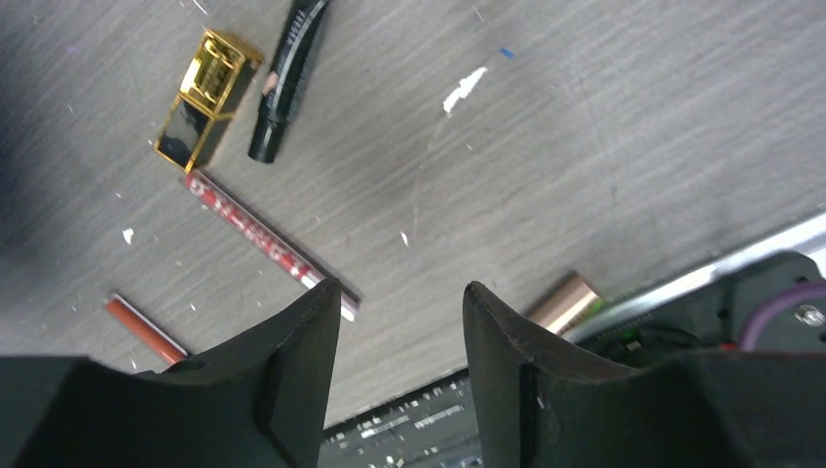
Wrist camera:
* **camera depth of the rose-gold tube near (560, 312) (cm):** 24.6
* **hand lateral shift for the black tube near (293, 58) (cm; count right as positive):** -5.3
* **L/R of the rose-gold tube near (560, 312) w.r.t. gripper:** right
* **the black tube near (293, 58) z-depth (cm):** 20.8
